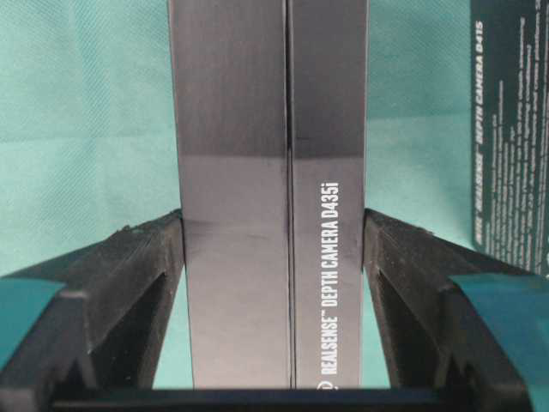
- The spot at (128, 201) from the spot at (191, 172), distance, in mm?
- Approximately 118 millimetres.
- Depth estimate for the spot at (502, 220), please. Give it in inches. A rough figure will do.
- Around 10 inches.
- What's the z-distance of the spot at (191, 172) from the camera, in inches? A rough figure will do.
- Estimated at 6 inches.
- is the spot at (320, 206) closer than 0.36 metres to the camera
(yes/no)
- yes
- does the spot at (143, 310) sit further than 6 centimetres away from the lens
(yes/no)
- yes
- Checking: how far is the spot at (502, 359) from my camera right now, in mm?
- 89 millimetres from the camera.
